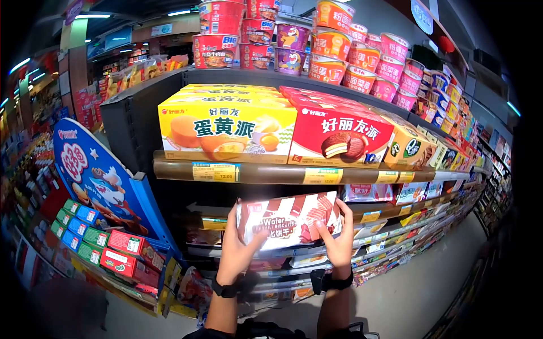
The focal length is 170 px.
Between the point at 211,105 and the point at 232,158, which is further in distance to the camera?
the point at 232,158

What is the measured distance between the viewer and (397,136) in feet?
1.096

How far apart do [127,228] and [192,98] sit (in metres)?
0.366

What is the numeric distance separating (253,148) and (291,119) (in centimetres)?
8.1

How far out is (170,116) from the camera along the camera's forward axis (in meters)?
0.249

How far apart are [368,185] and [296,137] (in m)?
0.373

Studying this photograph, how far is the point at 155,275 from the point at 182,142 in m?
0.303

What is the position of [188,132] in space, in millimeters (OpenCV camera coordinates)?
(-119, -56, 271)

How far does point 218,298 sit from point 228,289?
37 mm

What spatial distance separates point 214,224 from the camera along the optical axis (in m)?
0.413

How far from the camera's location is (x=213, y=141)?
0.931ft

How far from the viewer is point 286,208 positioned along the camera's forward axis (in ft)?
1.159

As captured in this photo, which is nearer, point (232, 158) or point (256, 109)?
point (256, 109)

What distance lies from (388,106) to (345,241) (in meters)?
0.610

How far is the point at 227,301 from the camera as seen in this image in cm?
27.5

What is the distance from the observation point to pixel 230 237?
0.315 m

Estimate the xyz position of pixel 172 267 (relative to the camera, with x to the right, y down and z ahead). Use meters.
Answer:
(-0.234, 0.273, 0.363)

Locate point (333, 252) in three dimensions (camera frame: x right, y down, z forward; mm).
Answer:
(155, 183, 310)

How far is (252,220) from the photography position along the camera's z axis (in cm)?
33.9

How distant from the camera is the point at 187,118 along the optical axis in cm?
25.7
